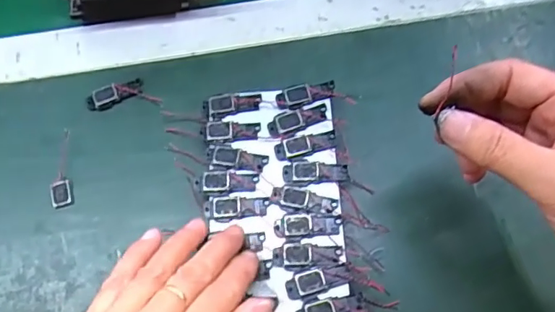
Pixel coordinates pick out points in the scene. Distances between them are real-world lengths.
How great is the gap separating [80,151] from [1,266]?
0.286 feet

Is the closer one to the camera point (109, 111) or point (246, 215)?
point (246, 215)

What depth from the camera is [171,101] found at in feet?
1.231

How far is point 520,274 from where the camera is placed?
1.053 ft

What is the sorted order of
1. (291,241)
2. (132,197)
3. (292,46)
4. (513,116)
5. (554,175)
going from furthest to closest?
(292,46)
(132,197)
(291,241)
(513,116)
(554,175)

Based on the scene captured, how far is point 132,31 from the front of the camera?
1.306ft

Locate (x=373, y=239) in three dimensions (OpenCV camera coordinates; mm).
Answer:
(60, 52, 333)

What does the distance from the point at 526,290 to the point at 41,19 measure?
0.402 metres

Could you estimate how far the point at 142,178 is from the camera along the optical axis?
13.95 inches

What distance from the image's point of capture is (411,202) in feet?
1.121

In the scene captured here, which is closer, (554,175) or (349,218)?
(554,175)

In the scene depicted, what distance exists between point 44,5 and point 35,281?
22.4 cm

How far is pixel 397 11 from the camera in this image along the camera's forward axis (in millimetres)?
396

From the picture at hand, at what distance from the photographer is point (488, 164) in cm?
25.0

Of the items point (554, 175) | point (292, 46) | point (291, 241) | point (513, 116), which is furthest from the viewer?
point (292, 46)

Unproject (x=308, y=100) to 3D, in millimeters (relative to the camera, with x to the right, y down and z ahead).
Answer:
(21, -37, 353)

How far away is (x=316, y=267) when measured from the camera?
1.021ft

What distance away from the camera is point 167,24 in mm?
400

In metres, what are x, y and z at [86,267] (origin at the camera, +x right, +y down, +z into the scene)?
(-0.119, 0.070, 0.333)

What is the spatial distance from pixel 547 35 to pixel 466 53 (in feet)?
0.196

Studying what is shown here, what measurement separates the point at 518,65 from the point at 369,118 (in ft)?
0.380

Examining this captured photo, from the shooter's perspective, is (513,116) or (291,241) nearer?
(513,116)

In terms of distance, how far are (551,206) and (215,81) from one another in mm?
231
